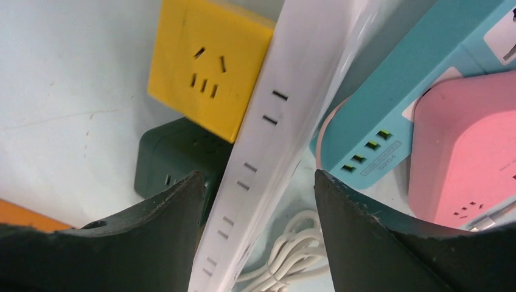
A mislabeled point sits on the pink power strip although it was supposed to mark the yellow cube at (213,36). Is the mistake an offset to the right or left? right
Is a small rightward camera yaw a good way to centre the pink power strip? yes
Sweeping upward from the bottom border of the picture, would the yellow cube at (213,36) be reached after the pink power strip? yes
